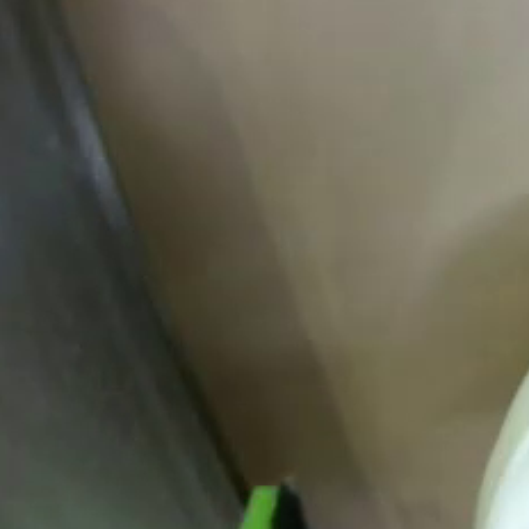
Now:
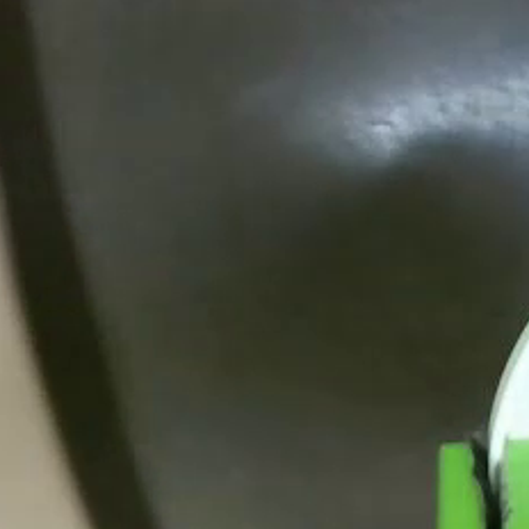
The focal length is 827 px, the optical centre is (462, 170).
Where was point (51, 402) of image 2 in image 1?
out of view
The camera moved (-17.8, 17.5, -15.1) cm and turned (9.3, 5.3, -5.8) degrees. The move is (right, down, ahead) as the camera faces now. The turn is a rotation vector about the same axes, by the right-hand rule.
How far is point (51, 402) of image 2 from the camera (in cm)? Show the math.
Match in image 1: out of view, so can't triangulate
Depth: about 24.5 cm
